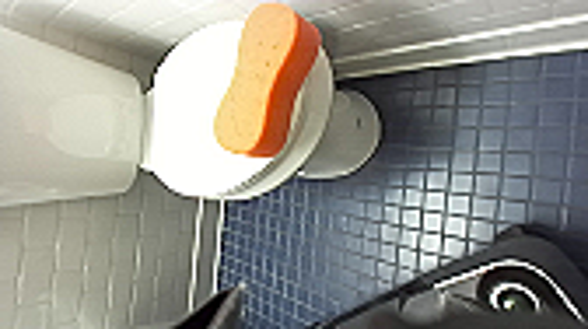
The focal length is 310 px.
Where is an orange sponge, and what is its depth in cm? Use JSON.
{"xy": [281, 36], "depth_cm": 42.1}
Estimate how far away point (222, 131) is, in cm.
48.9
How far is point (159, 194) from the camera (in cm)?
110.2
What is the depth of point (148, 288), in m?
1.096
